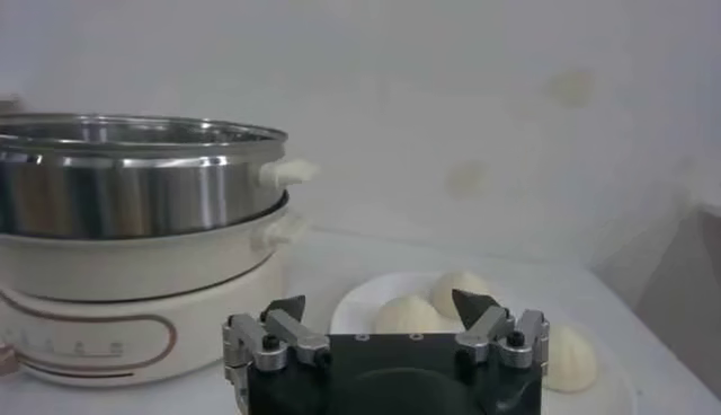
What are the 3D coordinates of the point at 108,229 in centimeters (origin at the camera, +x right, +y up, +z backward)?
(-19.2, -1.1, -27.7)

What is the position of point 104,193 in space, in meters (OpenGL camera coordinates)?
(-0.190, 0.015, -0.269)

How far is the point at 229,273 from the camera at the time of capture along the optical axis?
0.35 metres

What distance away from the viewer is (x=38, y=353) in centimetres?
31.2

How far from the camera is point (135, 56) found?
2.501 feet

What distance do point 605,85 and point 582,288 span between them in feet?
1.10

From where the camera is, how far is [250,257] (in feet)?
1.21

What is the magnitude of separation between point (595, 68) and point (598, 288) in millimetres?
363

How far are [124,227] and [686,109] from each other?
31.18 inches

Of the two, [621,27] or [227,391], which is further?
[621,27]

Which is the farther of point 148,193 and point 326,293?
point 326,293

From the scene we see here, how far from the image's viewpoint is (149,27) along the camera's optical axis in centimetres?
74.6

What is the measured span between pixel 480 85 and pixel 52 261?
623mm

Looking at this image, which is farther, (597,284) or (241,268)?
(597,284)

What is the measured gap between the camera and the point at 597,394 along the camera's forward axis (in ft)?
1.21

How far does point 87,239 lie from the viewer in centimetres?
27.5

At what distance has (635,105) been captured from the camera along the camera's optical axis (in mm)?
604

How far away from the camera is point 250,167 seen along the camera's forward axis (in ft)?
1.13

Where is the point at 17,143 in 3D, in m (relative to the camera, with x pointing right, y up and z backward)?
(-0.241, 0.049, -0.256)

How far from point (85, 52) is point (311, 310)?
0.76m

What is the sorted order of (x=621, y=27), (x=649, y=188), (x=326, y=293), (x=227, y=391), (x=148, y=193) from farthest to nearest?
(x=649, y=188) → (x=621, y=27) → (x=326, y=293) → (x=227, y=391) → (x=148, y=193)

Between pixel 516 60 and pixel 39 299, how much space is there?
0.69 m

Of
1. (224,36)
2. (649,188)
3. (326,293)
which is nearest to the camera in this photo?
(326,293)
